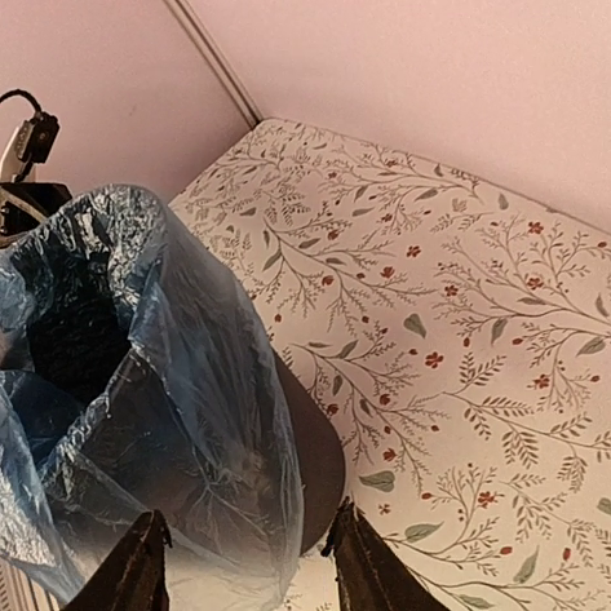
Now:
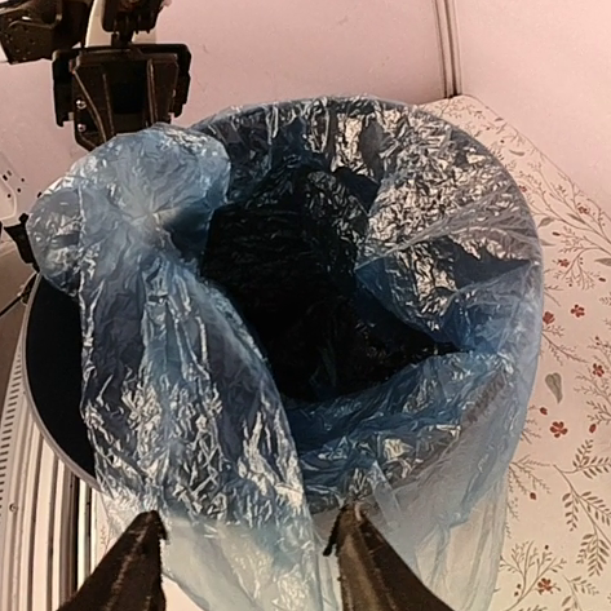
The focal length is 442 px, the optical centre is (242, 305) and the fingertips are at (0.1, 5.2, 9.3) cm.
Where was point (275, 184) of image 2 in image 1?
[69, 284]
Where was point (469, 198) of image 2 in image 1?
[148, 235]
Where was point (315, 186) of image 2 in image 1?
[95, 273]
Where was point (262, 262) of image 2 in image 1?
[94, 348]
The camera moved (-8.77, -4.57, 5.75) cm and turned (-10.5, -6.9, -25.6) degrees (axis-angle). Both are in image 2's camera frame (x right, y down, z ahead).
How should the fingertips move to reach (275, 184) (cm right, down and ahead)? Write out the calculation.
Same point in image 1: (69, 284)
Lens distortion: too large to triangulate
Depth ≈ 27.2 cm
Right of the camera ≈ 2.1 cm
Down from the camera ≈ -7.7 cm
From the fingertips = (right, down, depth) - fingertips = (2.1, -7.7, 27.2) - (0.1, 5.2, 9.3) = (2.0, -12.9, 17.9) cm
Would the fingertips close on that exact spot? no
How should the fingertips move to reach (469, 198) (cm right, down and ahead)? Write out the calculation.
Same point in image 1: (148, 235)
Lens distortion: too large to triangulate
Depth ≈ 15.8 cm
Right of the camera ≈ 9.1 cm
Down from the camera ≈ -4.3 cm
From the fingertips = (right, down, depth) - fingertips = (9.1, -4.3, 15.8) - (0.1, 5.2, 9.3) = (9.0, -9.5, 6.5) cm
Would the fingertips close on that exact spot? no
